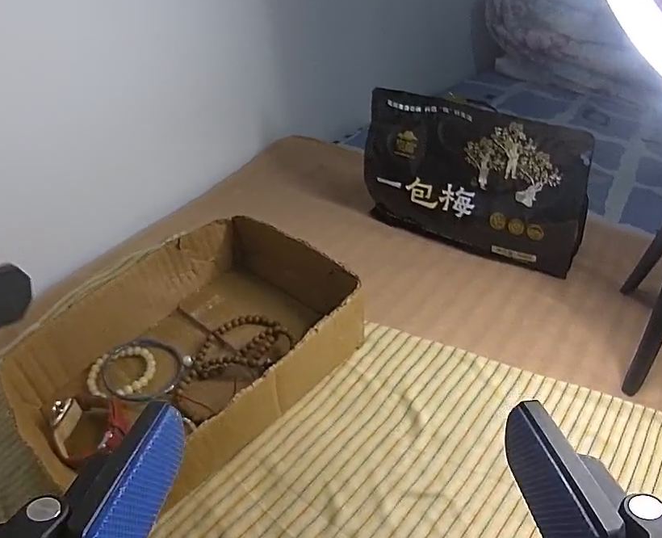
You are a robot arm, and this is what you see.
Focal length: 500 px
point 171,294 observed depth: 436 millimetres
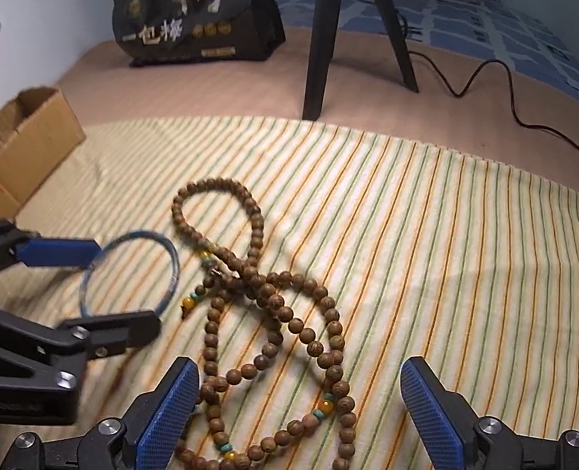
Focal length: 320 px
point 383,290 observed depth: 147 millimetres
